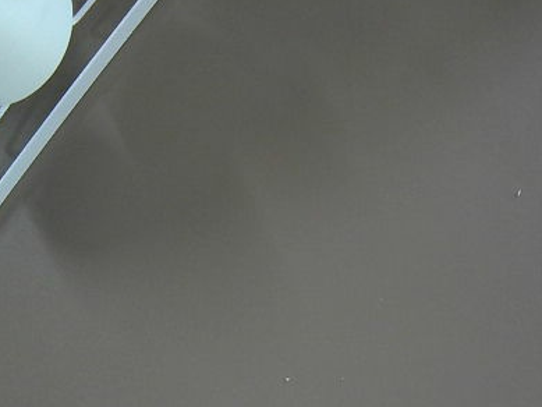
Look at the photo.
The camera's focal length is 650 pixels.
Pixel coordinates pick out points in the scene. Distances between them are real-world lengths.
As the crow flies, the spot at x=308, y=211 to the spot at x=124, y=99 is 12.5 cm.
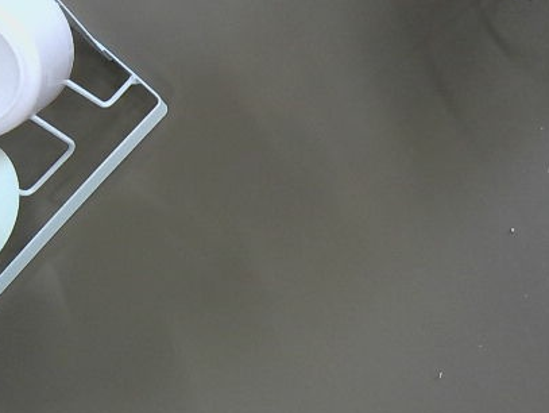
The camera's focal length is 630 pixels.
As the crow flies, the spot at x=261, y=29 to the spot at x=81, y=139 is 13.5 cm.
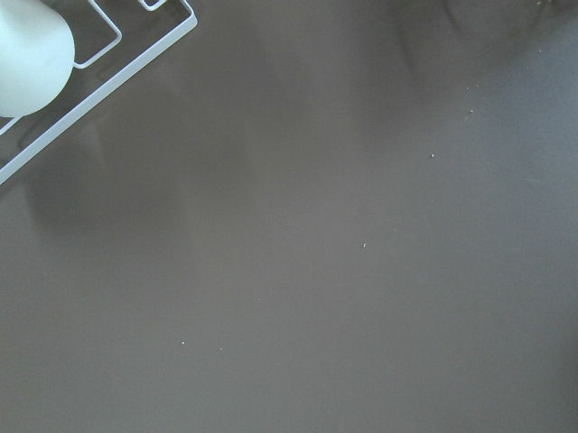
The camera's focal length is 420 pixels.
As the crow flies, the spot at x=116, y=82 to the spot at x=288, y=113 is 14.2 cm.
